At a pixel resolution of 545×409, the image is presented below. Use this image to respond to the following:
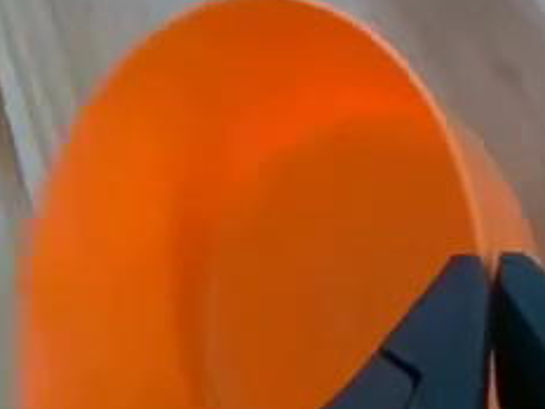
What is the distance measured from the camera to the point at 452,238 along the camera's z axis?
0.150 metres

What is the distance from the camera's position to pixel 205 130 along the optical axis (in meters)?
0.172

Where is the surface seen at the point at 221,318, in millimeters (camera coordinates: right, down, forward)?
(-10, 25, 179)

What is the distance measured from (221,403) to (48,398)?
3.5cm

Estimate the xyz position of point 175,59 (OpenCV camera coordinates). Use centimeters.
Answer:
(-1.9, -2.9, 16.1)

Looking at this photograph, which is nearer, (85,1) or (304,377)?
(304,377)

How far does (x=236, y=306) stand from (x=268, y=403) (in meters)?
0.022

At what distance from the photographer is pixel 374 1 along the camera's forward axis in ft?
0.754

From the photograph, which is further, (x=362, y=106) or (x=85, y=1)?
(x=85, y=1)

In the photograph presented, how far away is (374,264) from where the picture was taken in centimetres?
15.9

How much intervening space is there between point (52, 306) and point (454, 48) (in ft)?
0.400

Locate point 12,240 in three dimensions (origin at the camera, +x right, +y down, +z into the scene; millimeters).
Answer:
(-84, 12, 281)

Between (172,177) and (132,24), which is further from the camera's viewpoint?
(132,24)

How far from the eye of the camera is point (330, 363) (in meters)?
0.162

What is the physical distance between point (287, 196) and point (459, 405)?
110mm

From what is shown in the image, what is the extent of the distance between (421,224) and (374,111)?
26 mm

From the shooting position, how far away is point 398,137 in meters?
0.159

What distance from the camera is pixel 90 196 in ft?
0.560

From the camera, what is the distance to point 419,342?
0.077 meters

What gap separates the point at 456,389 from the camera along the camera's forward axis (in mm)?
67

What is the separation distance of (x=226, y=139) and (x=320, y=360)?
2.02 inches
